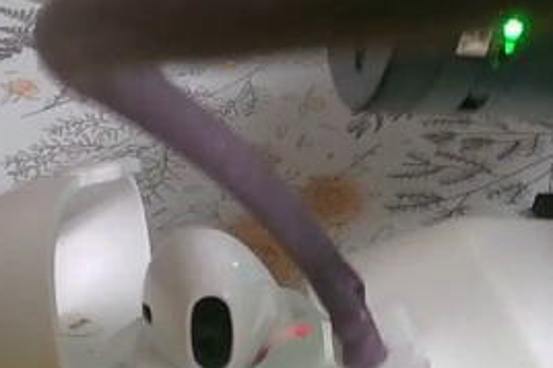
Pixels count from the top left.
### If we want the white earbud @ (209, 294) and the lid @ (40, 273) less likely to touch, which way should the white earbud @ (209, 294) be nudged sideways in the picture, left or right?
right

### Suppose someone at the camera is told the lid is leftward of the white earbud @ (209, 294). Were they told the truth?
yes

